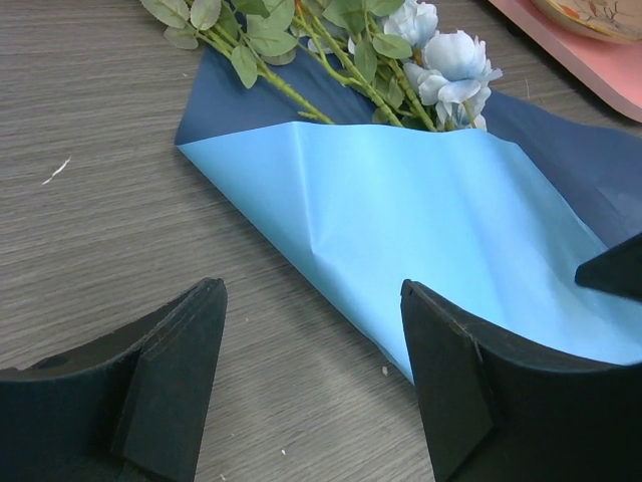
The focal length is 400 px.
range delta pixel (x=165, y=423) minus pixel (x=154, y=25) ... -20.3 cm.
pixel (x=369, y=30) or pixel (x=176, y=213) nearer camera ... Pixel (x=176, y=213).
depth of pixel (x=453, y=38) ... 27.4 cm.
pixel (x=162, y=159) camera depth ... 25.9 cm.
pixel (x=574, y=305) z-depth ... 25.7 cm.
